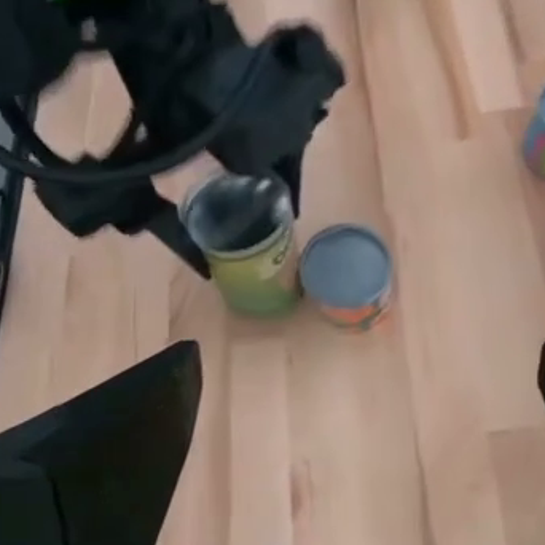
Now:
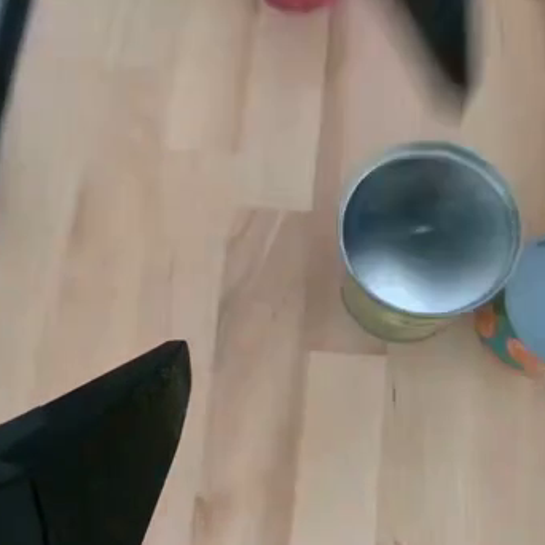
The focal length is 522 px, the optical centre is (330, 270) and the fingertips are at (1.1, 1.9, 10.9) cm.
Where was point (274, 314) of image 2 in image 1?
[204, 325]
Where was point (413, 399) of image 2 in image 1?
[303, 359]
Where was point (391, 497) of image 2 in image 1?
[297, 428]
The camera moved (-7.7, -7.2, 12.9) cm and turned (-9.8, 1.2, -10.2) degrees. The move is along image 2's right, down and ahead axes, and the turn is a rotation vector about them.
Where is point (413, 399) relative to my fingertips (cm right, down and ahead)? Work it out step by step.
In image 1: (303, 359)
Lens distortion: small
With the camera's turn undone = (303, 359) rotated by (9.8, -1.2, 10.2) degrees = (285, 262)
Shift in y = 262 − 399 = -137 px
Pixels from centre = 262 − 270 = -8 px
Depth = (focal length × move down − pixels from centre × move ahead) ÷ shift = (522 × (-7.2) − (-8) × 12.9) ÷ (-137) = (-3758.4 − (-103.2)) ÷ (-137) = -3655.2 ÷ (-137) = 26.7 cm
Right of the camera = (x − centre x) × depth ÷ focal length = (413 − 330) × 26.7 ÷ 522 = 4.2 cm
Down from the camera = (y − centre y) × depth ÷ focal length = (399 − 270) × 26.7 ÷ 522 = 6.6 cm
Offset = (right, down, depth) − fingertips = (4.2, 6.6, 26.7) − (1.1, 1.9, 10.9) = (3.1, 4.7, 15.8) cm
Between the fingers? no
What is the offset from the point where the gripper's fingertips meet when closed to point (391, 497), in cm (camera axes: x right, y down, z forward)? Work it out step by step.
In image 1: (297, 428)
Lens distortion: small
With the camera's turn undone = (297, 428) rotated by (9.8, -1.2, 10.2) degrees = (269, 326)
Shift in y = 326 − 497 = -171 px
Pixels from centre = 326 − 270 = 56 px
Depth = (focal length × move down − pixels from centre × move ahead) ÷ shift = (522 × (-7.2) − 56 × 12.9) ÷ (-171) = (-3758.4 − 722.4) ÷ (-171) = -4480.8 ÷ (-171) = 26.2 cm
Right of the camera = (x − centre x) × depth ÷ focal length = (391 − 330) × 26.2 ÷ 522 = 3.1 cm
Down from the camera = (y − centre y) × depth ÷ focal length = (497 − 270) × 26.2 ÷ 522 = 11.4 cm
Offset = (right, down, depth) − fingertips = (3.1, 11.4, 26.2) − (1.1, 1.9, 10.9) = (2.0, 9.5, 15.3) cm
Between the fingers? no
